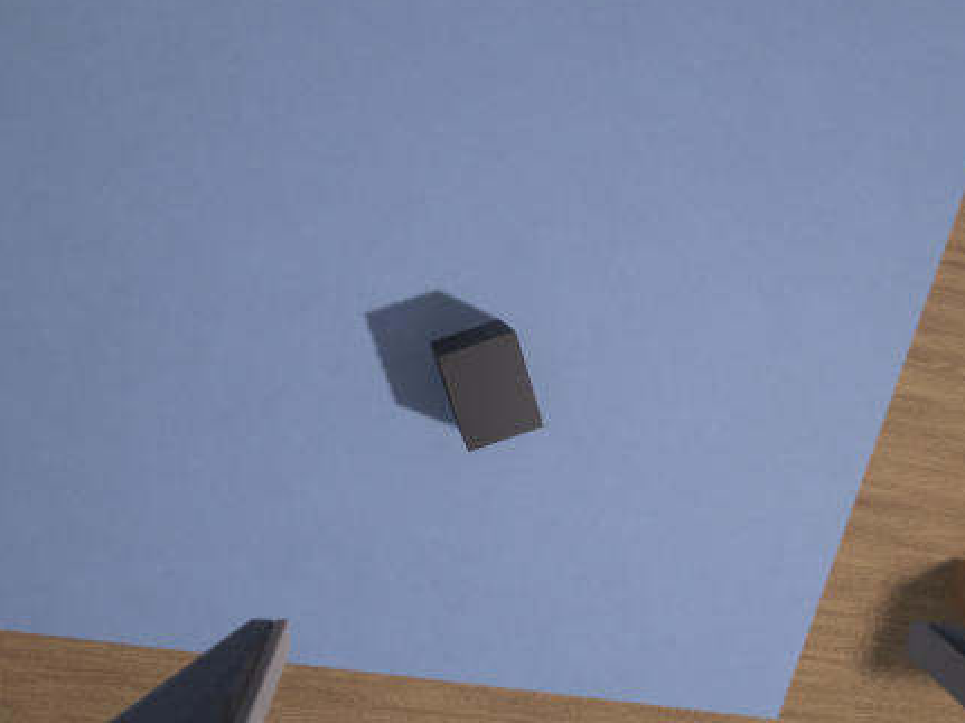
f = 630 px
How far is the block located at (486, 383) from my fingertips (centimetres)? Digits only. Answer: 28.9
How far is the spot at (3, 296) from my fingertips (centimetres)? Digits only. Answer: 41.9
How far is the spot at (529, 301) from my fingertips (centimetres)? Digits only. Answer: 33.9
